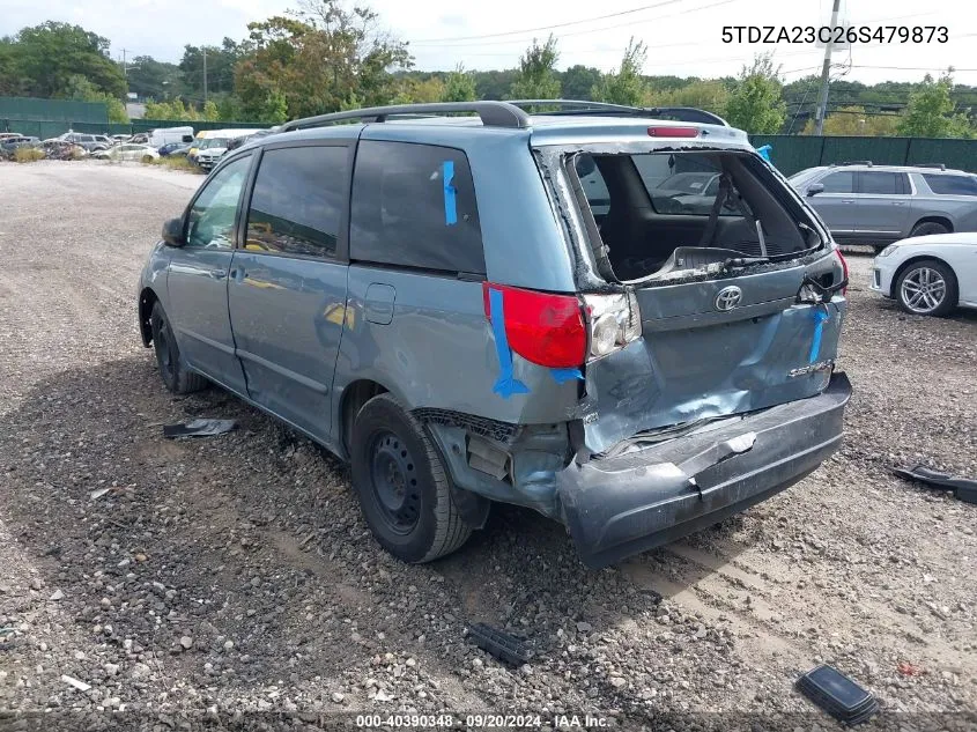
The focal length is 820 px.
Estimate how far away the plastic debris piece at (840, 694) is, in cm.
283.4
